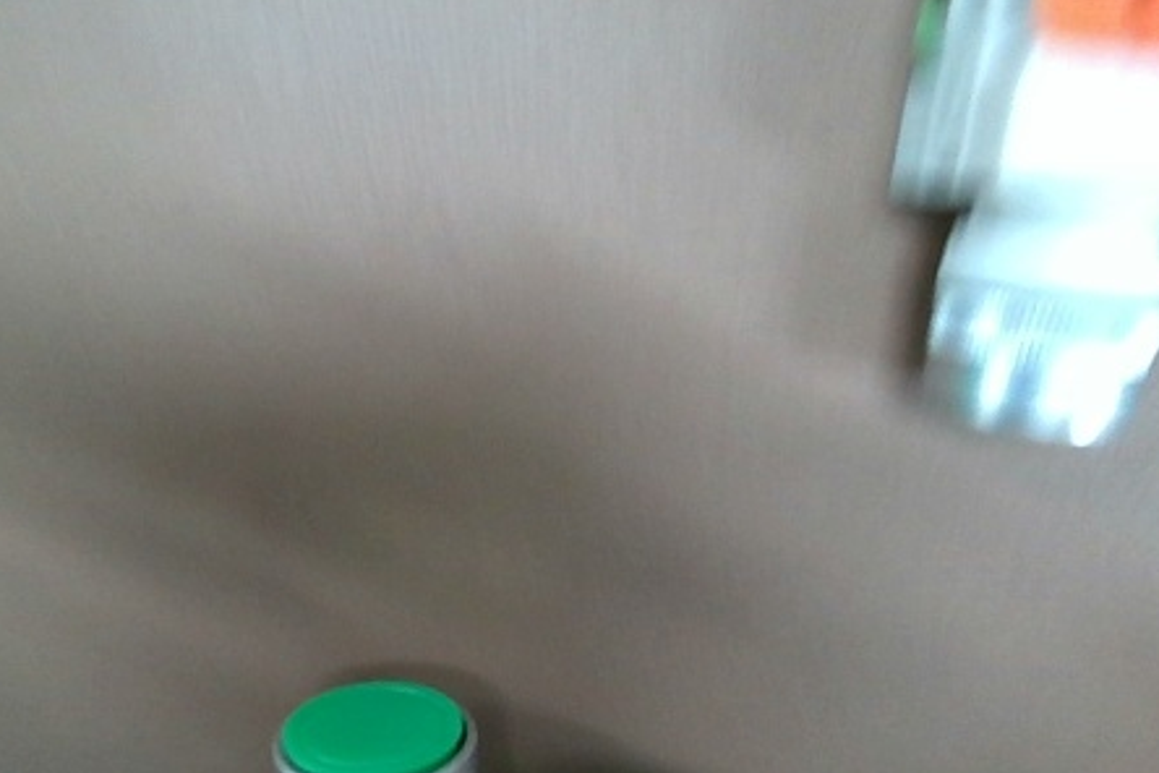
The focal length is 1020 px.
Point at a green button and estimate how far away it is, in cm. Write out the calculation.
Pixel: (374, 735)
Edges: (283, 735), (463, 735)
Apparent size = 463 - 283 = 180 px
True size ≈ 2.4 cm
Depth = focal length × true size / apparent size = 1020 × 2.4 / 180 = 13.6 cm
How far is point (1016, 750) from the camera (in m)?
0.174
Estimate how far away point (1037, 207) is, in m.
0.127
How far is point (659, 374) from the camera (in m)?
0.151
